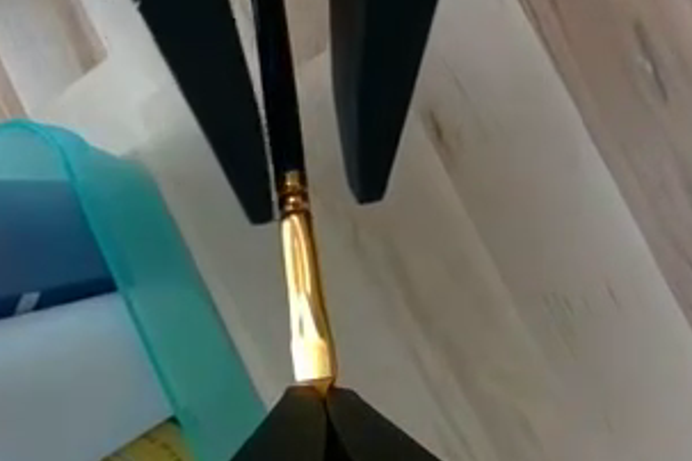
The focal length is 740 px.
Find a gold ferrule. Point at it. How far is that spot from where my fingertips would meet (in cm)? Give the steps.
Where the fingertips would meet: pixel (327, 436), depth: about 11.0 cm
Gold ferrule: pixel (311, 334), depth: about 10.4 cm
Forward = object depth - fingertip depth = 10.4 - 11.0 = -0.6 cm
Right of the fingertips: about -0.3 cm
Down from the fingertips: about -1.5 cm
Straight-line distance = sqrt(forward^2 + right^2 + down^2) = sqrt((-0.6)^2 + (-0.3)^2 + (-1.5)^2) = 1.6 cm
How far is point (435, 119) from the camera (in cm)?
24.7
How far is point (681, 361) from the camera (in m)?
0.232
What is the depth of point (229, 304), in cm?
28.2
